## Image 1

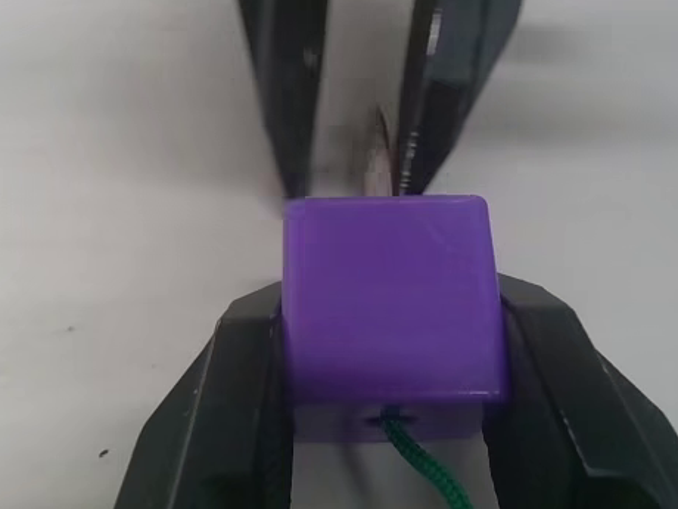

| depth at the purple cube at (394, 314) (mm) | 76 |
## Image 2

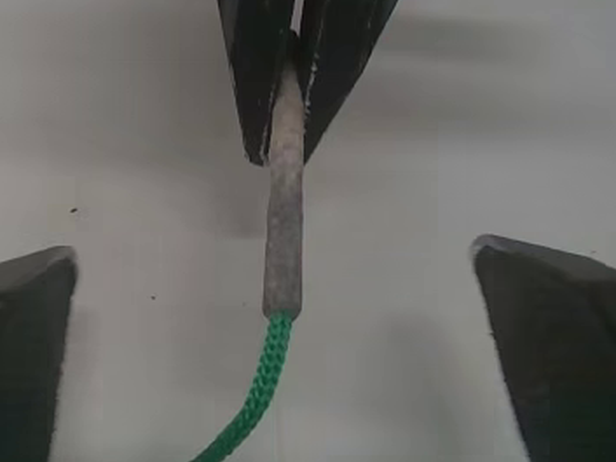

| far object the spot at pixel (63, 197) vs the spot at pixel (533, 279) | spot at pixel (63, 197) |
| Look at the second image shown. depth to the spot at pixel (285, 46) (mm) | 99 |
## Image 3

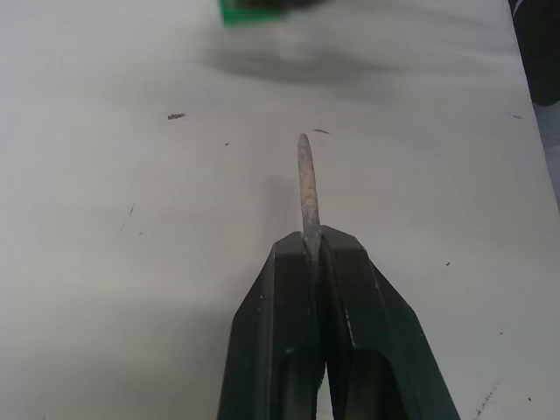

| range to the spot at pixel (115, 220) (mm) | 125 |
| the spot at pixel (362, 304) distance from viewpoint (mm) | 64 |
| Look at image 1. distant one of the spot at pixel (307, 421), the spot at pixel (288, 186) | spot at pixel (288, 186) |
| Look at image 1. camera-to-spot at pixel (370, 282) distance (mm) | 78 |
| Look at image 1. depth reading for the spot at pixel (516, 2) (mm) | 94 |
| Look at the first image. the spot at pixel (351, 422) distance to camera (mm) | 81 |
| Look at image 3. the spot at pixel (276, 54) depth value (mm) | 171 |
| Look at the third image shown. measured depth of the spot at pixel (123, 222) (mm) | 124 |
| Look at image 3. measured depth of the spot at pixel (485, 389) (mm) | 95 |
